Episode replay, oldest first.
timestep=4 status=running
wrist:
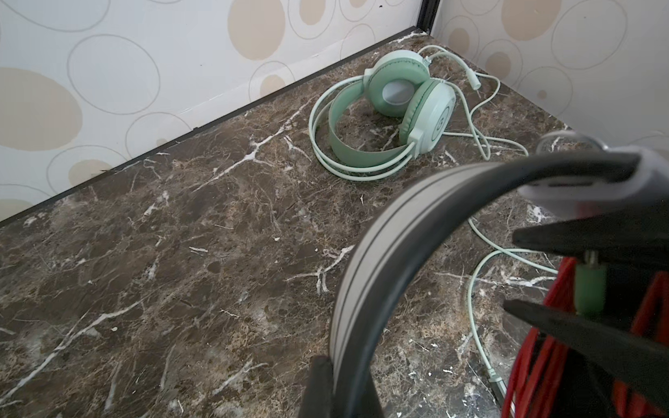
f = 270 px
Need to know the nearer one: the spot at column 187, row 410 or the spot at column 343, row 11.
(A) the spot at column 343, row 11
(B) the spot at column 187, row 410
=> (B)
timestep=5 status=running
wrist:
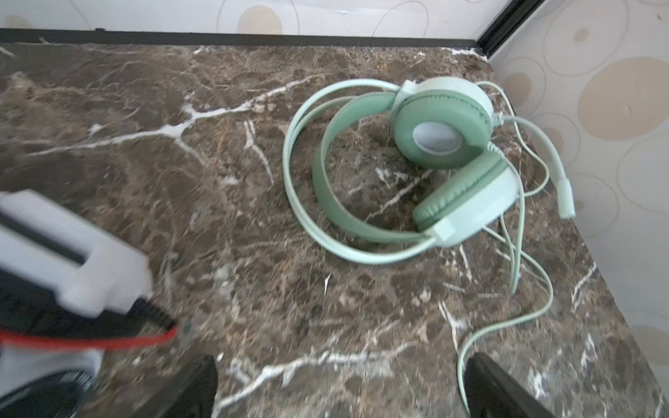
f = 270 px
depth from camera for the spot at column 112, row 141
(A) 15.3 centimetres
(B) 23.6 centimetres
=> (B)
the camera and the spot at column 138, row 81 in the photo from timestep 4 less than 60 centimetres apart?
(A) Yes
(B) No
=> (A)
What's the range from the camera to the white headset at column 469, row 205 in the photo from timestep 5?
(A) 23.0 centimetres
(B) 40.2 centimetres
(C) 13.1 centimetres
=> (A)
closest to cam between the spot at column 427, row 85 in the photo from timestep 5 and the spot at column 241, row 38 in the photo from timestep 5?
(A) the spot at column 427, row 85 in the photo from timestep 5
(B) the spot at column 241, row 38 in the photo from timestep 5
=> (A)
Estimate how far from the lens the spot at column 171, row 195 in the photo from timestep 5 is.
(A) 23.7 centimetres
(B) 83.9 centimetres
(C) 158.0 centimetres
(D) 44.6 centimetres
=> (A)
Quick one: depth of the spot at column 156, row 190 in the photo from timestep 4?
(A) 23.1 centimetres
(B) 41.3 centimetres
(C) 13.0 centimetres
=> (B)
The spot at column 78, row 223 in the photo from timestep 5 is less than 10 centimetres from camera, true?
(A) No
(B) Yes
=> (A)
